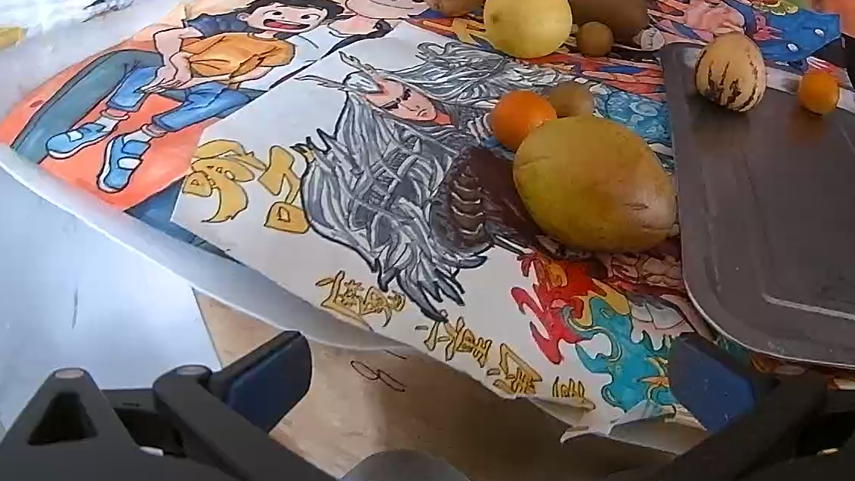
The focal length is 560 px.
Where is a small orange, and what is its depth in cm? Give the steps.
Position in the image: (520, 111)
Opposite edges: (495, 134), (542, 96)
Span in pixels = √((542 − 495)² + (134 − 96)²) = 60 px
Physical span ≈ 3.1 cm
Depth = focal length × physical span / span in pixels = 560 × 3.1 / 60 = 28.9 cm
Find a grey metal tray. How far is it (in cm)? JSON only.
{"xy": [822, 248], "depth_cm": 25.7}
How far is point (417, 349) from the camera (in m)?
0.167
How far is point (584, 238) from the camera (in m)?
0.214
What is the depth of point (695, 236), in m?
0.233
